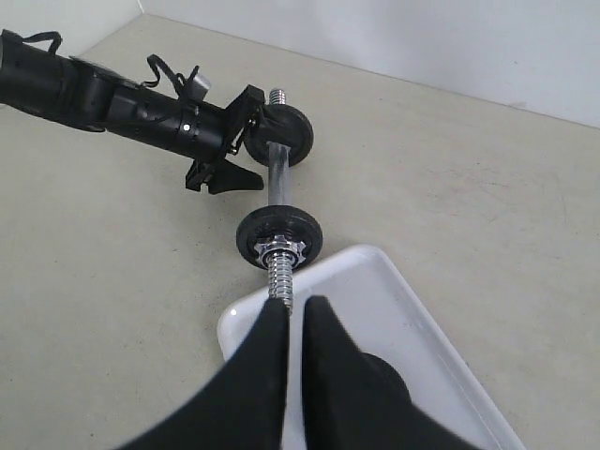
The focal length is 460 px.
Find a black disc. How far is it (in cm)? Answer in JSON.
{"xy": [277, 219], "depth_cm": 45.7}
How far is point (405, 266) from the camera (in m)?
0.499
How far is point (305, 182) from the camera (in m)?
0.613
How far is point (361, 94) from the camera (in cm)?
71.4
